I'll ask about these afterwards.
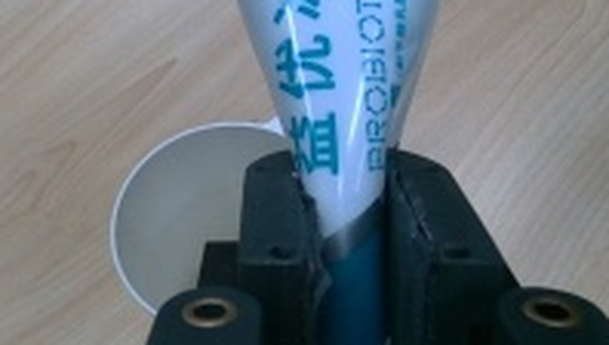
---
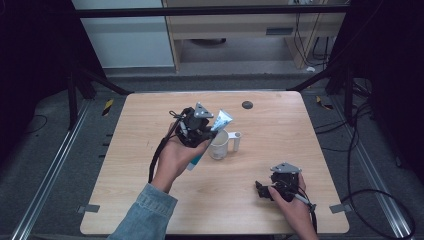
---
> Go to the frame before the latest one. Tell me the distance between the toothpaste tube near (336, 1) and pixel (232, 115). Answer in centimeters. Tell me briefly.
Straight-line distance, the toothpaste tube near (336, 1) to pixel (232, 115): 26.8 cm.
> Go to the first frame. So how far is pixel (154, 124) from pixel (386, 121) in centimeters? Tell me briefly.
The estimated distance from pixel (386, 121) to pixel (154, 124) is 27.6 cm.
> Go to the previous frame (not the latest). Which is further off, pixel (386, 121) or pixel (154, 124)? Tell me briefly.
Of pixel (386, 121) and pixel (154, 124), the one with the larger depth is pixel (154, 124).
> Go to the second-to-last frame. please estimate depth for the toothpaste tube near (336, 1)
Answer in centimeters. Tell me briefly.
The z-distance from the camera to the toothpaste tube near (336, 1) is 8.9 cm.
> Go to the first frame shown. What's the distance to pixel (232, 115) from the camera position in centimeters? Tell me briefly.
The depth of pixel (232, 115) is 35.4 cm.
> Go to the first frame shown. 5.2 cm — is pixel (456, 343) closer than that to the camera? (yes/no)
no
